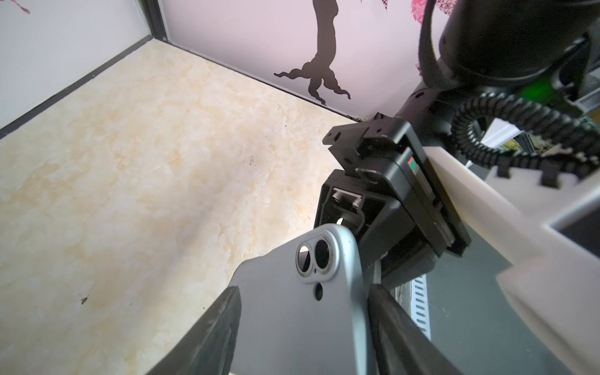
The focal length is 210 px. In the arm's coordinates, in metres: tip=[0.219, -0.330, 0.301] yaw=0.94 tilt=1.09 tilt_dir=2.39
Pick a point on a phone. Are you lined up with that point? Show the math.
Phone: pixel (305, 318)
Where the gripper would land if it went straight down: (297, 301)
Error right in the picture ≈ 0.005 m
Error up in the picture ≈ -0.006 m
Picture right, in the arm's axes = (cos(yaw), sin(yaw)) = (cos(0.94), sin(0.94)) = (0.590, 0.808)
Picture up, in the arm's axes = (-sin(yaw), cos(yaw)) = (-0.808, 0.590)
Move = error right × picture right + error up × picture up = 0.005 × (0.590, 0.808) + (-0.006) × (-0.808, 0.590) = (0.008, 0.001) m
Target = tip + move = (0.219, -0.330) + (0.008, 0.001) = (0.227, -0.329) m
Length of the move = √(0.008² + 0.001²) = 0.008 m
Lined up (within 0.02 m)? 0.008 < 0.02, so yes
